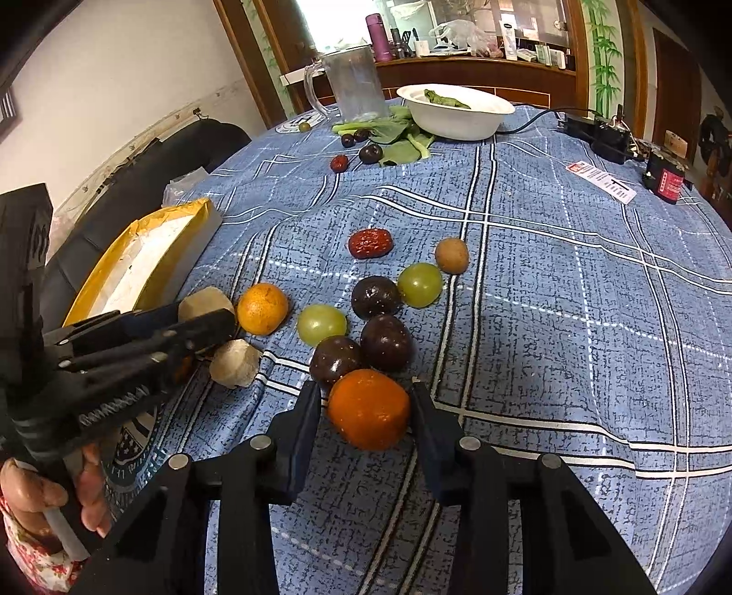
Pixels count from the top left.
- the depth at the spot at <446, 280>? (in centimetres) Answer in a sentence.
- The spot at <446, 280> appears at a camera distance of 16.5 centimetres.
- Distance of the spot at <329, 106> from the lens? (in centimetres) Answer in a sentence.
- The spot at <329, 106> sits 53.0 centimetres from the camera.
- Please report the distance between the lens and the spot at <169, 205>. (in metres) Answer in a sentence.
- In camera coordinates, the spot at <169, 205> has a depth of 0.631 metres.
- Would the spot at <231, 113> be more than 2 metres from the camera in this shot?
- no
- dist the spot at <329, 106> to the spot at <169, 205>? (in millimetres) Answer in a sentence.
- Taking depth into account, the spot at <329, 106> and the spot at <169, 205> are 525 millimetres apart.
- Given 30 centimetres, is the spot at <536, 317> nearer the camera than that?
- yes
